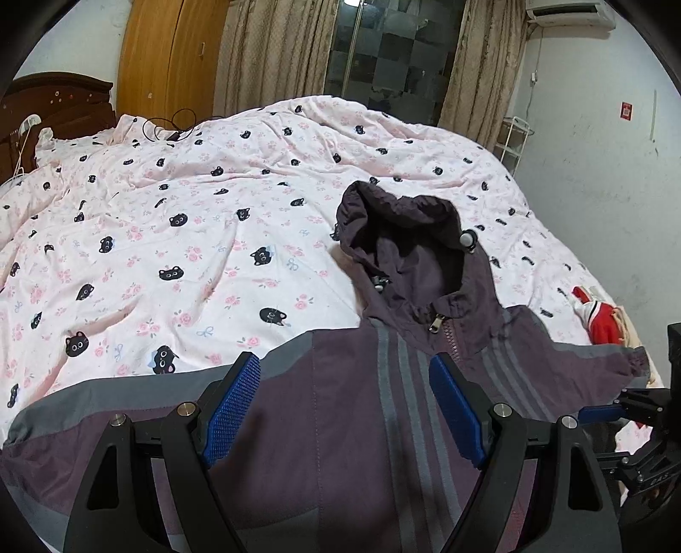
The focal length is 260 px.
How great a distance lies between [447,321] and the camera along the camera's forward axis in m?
0.233

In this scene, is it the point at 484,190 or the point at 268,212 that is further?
the point at 484,190

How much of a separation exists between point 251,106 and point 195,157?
1.426m

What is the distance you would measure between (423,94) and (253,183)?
1853 millimetres

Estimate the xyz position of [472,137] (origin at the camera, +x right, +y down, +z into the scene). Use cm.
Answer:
(106.1, -120.7, 165.9)

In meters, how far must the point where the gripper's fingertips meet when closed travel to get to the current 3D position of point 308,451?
0.067

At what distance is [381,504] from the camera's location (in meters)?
0.112

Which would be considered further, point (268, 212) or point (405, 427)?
point (268, 212)

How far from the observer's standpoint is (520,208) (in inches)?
27.63

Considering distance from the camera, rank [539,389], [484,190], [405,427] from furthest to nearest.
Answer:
[484,190] → [539,389] → [405,427]

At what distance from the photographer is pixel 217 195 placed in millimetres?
475

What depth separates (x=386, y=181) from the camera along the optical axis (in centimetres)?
64.3

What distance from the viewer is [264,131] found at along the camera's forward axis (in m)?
0.628

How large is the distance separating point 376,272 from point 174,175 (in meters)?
0.576

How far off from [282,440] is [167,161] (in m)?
0.684

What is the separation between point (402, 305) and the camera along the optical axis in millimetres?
268

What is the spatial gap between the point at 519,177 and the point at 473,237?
2091mm

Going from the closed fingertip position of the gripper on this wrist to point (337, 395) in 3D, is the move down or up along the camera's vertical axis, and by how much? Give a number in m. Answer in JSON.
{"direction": "down", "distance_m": 0.038}

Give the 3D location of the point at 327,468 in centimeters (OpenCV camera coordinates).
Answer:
(-0.8, 10.6, 12.7)

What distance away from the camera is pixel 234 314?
240 millimetres

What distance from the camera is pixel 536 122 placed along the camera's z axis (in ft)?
4.305

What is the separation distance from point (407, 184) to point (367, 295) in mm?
518

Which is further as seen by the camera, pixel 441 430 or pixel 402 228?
pixel 402 228

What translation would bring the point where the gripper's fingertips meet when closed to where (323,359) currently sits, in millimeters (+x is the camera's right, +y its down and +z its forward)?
(-12, 17, 53)

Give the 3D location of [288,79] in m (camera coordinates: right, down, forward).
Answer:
(-0.366, -1.462, 1.386)

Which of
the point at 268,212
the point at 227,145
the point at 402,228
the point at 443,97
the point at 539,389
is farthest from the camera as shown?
the point at 443,97

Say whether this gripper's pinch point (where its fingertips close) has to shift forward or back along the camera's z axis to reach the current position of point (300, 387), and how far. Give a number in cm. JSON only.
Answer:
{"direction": "forward", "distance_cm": 3.7}
